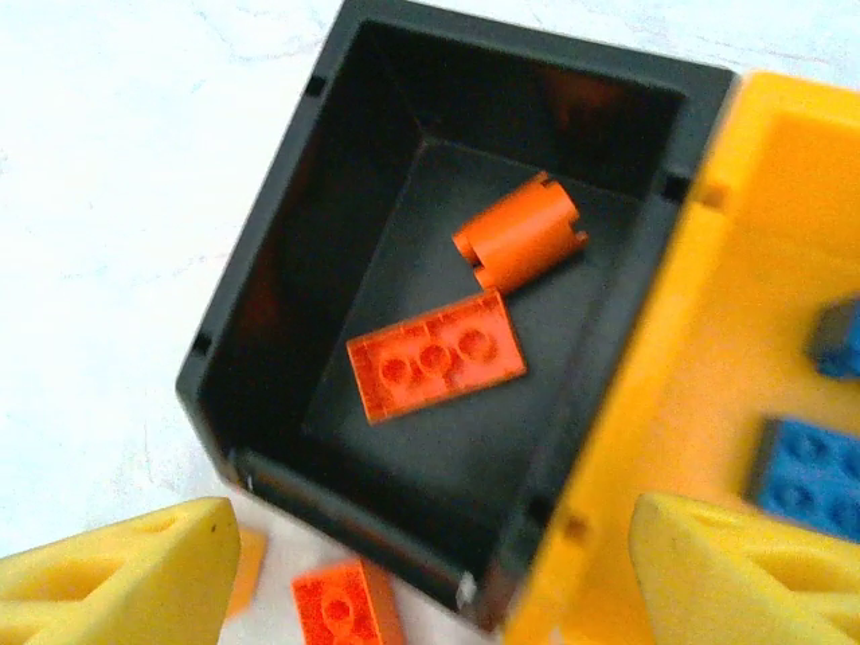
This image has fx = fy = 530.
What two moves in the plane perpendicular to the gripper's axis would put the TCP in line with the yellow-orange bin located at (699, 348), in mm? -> You'd move 100 millimetres to the right and 22 millimetres down.
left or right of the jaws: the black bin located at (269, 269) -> For the black bin located at (269, 269), it's left.
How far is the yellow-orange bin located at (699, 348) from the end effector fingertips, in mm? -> That's about 145 millimetres.
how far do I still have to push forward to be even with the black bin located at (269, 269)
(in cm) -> 9.6 centimetres or so.
